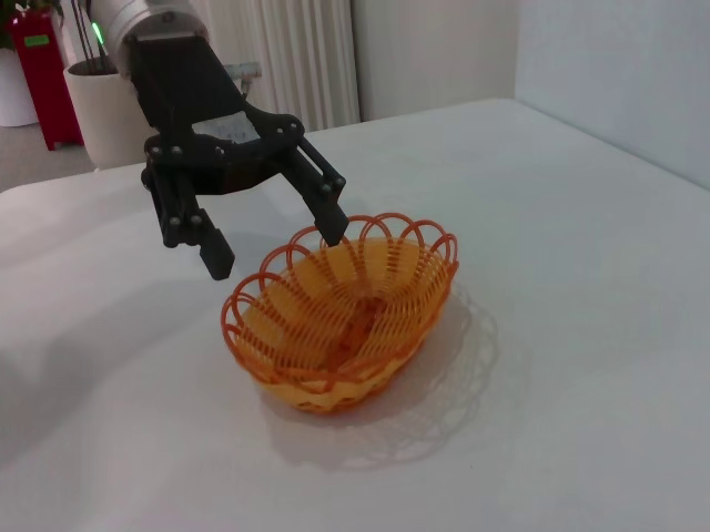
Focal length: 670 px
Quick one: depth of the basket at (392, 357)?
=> about 34.5 centimeters
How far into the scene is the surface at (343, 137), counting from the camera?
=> about 74.9 centimeters
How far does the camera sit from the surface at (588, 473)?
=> about 30.8 centimeters
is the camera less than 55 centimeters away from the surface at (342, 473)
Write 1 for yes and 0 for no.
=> 1
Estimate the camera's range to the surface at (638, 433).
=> about 32.7 centimeters
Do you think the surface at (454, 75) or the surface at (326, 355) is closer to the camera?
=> the surface at (326, 355)
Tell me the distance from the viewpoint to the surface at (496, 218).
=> about 54.2 centimeters
